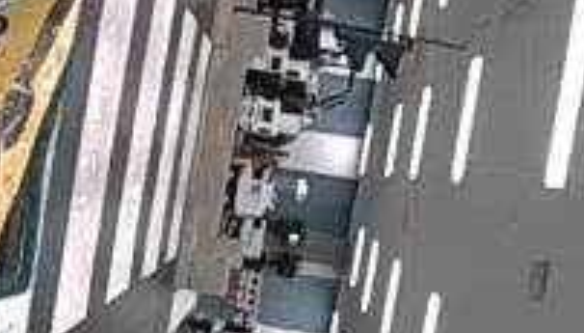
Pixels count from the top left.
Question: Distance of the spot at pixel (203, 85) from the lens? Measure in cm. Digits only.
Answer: 643.5

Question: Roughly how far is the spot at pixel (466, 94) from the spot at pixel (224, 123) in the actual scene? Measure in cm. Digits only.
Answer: 271.6

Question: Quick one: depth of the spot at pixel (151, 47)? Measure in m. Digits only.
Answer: 4.131

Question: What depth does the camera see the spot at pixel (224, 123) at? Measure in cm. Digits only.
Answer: 751.9

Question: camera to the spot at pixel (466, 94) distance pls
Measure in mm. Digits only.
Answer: 6850

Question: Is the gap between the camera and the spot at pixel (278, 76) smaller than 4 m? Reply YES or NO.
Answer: NO

